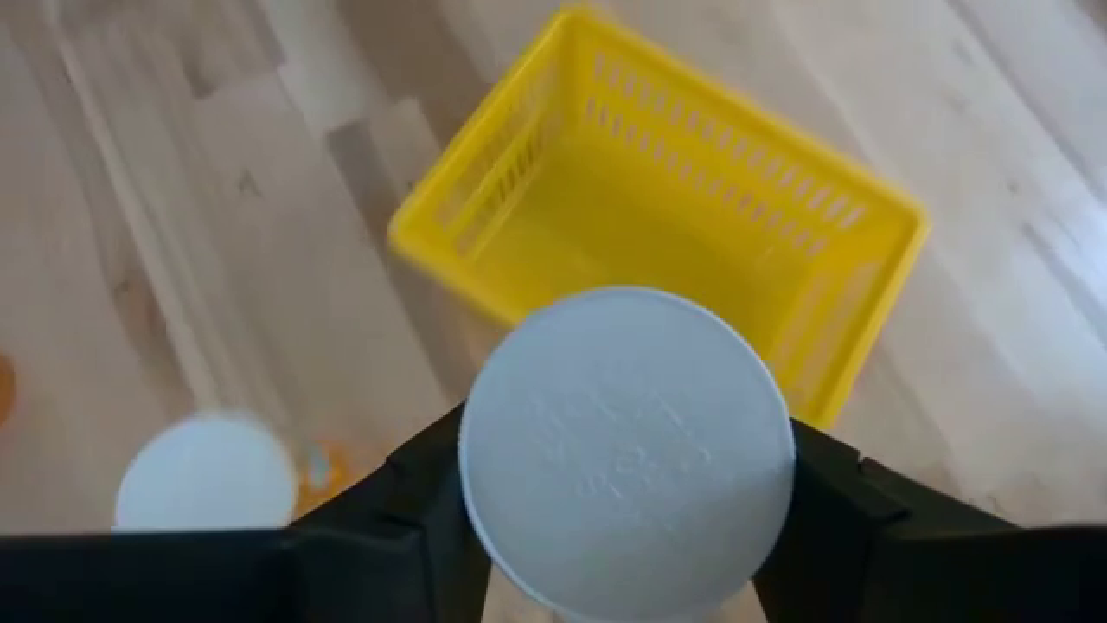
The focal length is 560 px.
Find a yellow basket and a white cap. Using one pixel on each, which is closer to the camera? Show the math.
Yellow basket: at (616, 175), depth: about 24.6 cm
White cap: at (210, 478), depth: about 15.3 cm
Depths: 15.3 < 24.6
Closer: white cap
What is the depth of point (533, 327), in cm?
7.6
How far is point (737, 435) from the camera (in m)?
0.075
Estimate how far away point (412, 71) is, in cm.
25.5
